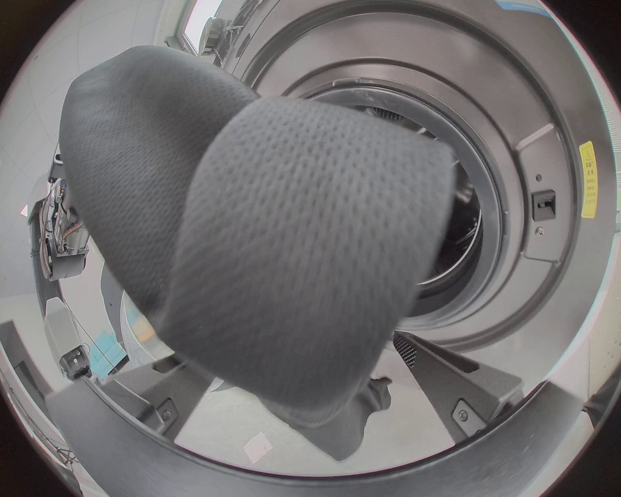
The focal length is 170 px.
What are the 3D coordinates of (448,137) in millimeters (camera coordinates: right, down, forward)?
(96, -77, 82)

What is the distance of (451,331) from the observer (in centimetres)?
16.8

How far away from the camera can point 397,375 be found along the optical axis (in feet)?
1.093

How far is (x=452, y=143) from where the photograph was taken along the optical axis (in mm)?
83

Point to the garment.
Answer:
(292, 259)

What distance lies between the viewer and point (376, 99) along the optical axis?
0.095 m

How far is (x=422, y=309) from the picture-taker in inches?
7.77

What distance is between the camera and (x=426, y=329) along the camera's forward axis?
19.5 centimetres

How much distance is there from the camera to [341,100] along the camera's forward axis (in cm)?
10.9

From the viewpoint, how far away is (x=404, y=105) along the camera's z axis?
0.087 metres
